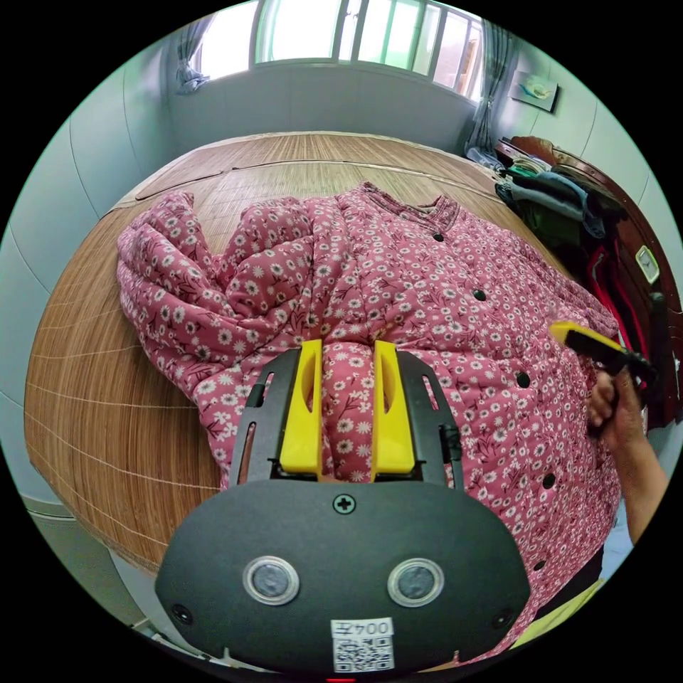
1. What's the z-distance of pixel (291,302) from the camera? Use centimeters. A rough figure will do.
The depth is 16 cm.
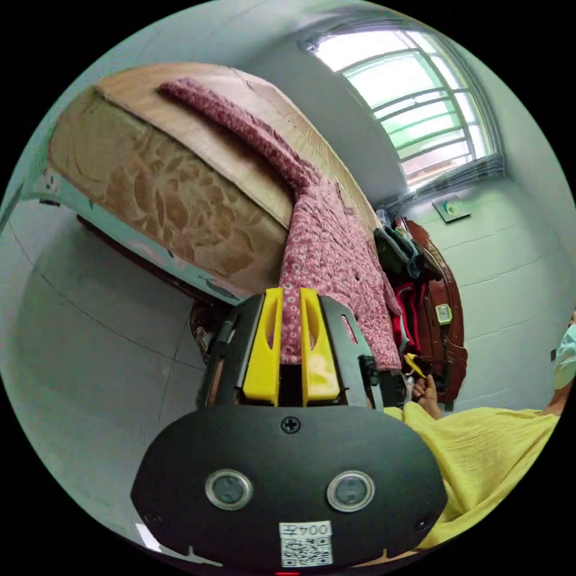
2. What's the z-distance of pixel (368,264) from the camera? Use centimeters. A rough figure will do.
The depth is 63 cm.
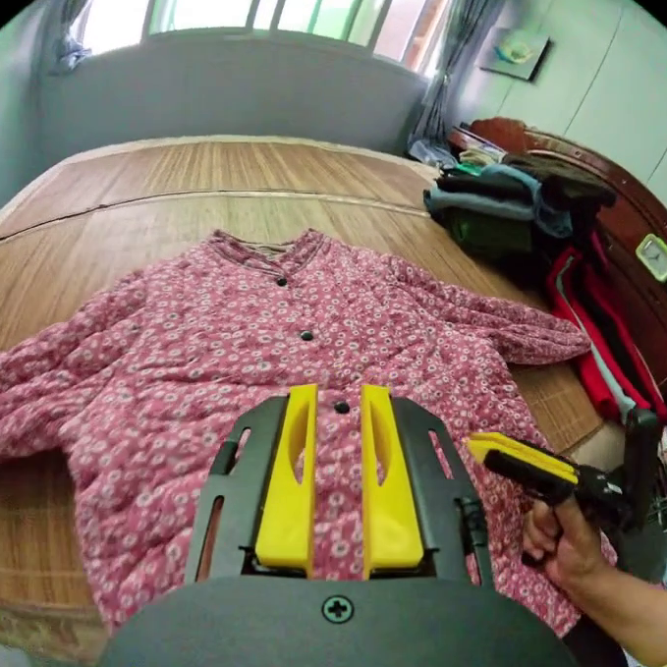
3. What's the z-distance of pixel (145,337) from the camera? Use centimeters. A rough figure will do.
The depth is 29 cm.
